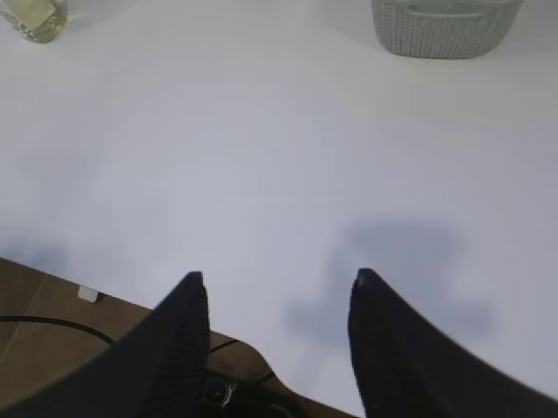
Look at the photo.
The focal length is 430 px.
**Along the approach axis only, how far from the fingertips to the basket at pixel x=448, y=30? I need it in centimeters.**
It's 34.5 centimeters.

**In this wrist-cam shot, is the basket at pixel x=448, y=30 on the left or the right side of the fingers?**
My answer: right.

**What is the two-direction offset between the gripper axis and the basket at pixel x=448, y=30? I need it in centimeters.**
Shift 17.5 centimeters to the right and 4.3 centimeters up.

